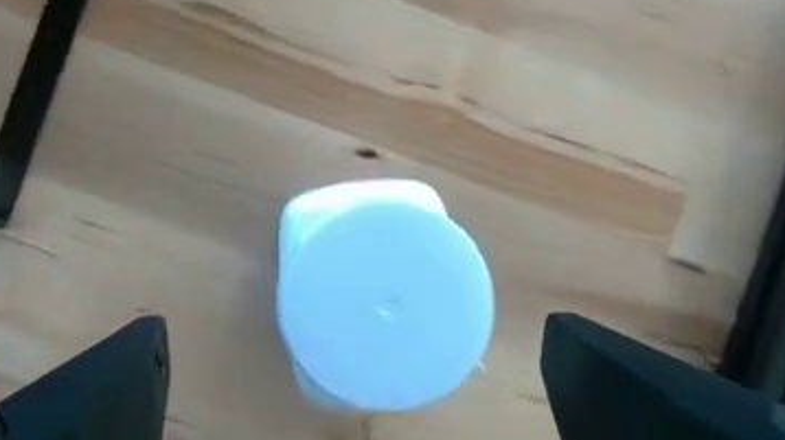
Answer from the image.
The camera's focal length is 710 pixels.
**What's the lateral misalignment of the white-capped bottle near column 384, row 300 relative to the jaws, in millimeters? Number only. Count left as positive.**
-4

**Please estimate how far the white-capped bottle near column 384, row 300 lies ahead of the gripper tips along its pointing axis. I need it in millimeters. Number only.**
17

